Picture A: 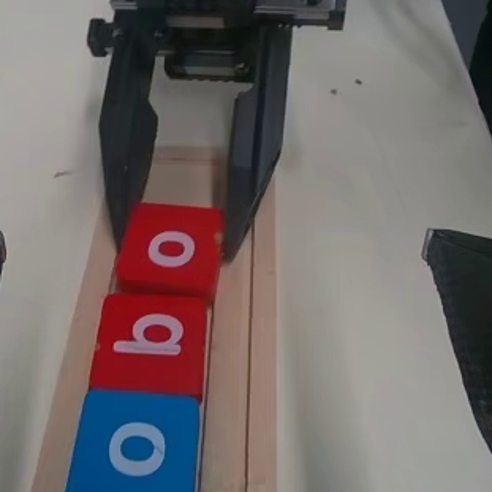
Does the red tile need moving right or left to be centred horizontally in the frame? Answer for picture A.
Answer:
right
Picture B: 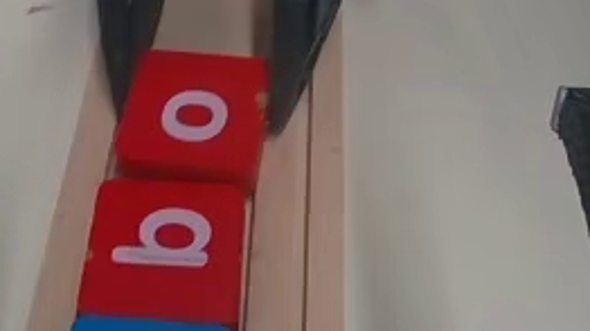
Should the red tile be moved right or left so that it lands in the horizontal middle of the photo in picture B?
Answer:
right
